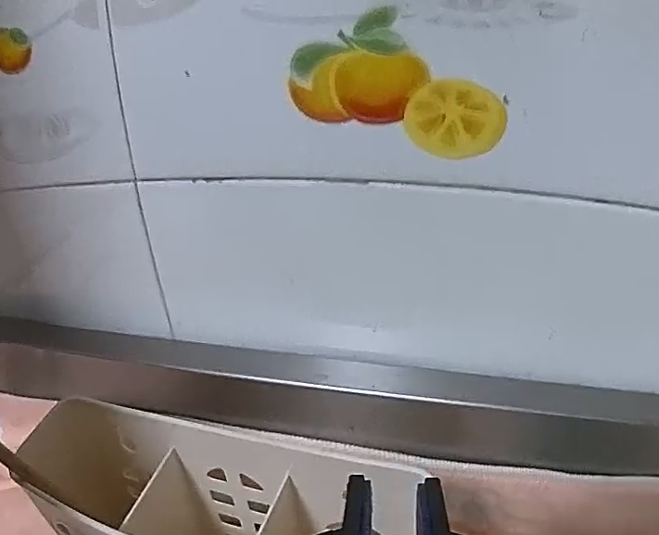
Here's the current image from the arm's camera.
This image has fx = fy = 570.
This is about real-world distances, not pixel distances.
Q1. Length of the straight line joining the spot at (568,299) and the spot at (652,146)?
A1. About 9.0 centimeters

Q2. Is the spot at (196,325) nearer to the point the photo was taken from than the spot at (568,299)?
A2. No

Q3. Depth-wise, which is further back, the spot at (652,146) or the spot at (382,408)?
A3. The spot at (382,408)

